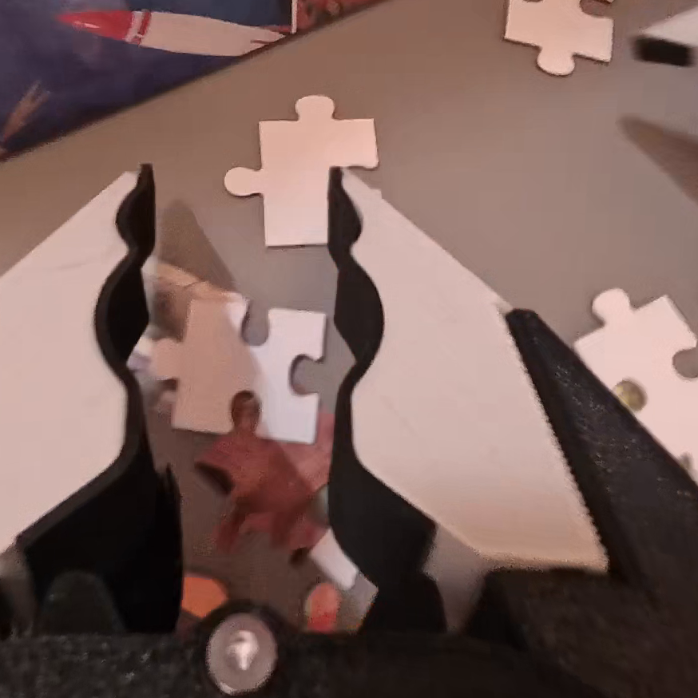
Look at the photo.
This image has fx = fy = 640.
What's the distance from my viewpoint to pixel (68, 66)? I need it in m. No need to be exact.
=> about 0.13 meters
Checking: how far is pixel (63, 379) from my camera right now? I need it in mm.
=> about 79 millimeters
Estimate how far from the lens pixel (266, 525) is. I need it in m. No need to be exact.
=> about 0.16 meters
